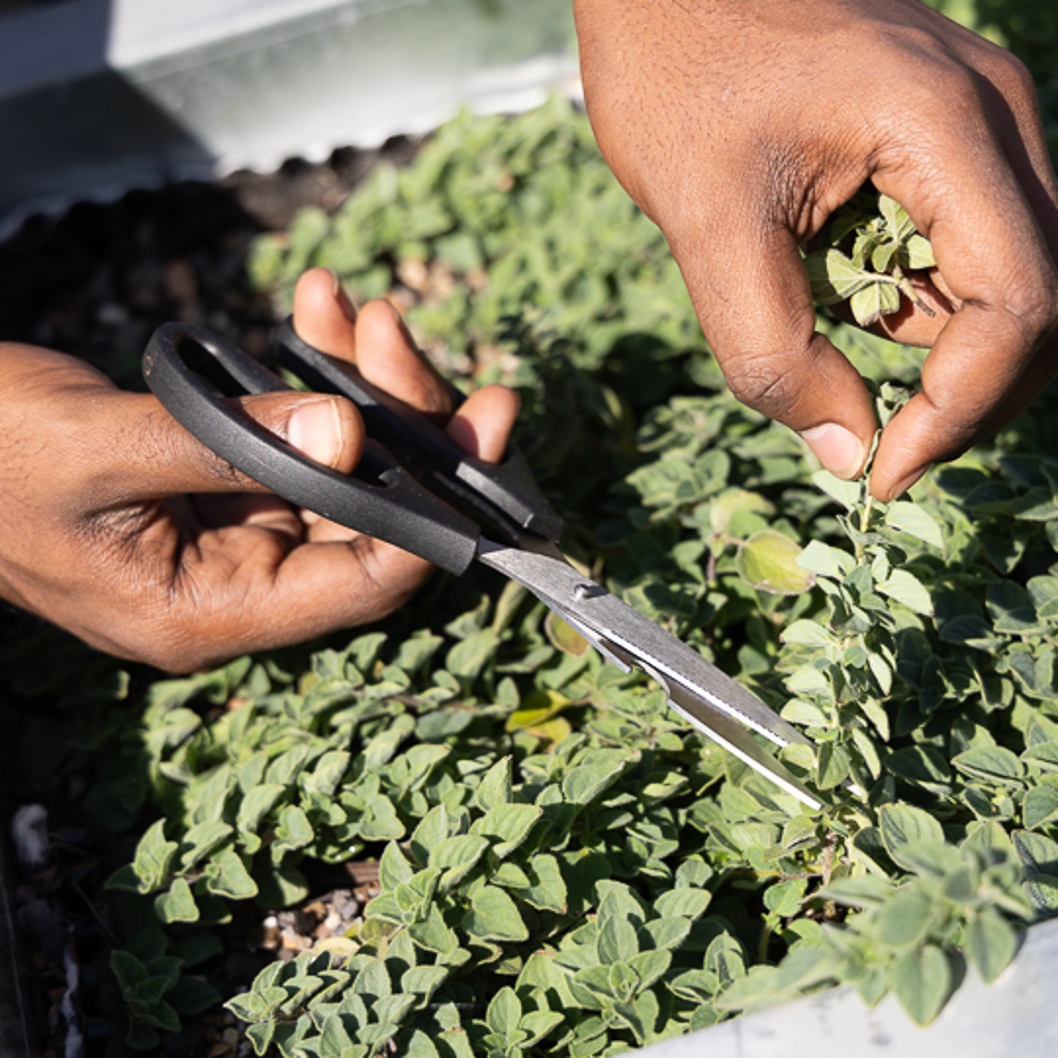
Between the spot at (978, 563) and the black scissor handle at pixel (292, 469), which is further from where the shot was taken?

the spot at (978, 563)

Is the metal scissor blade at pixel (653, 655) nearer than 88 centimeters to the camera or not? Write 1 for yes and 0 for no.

1

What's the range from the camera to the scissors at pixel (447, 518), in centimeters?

It's 40.5 centimeters away.

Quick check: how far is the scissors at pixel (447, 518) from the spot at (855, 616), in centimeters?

Straight line: 9.8 centimeters.

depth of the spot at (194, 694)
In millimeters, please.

491 millimeters.

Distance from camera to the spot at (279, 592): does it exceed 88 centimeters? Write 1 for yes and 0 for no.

0

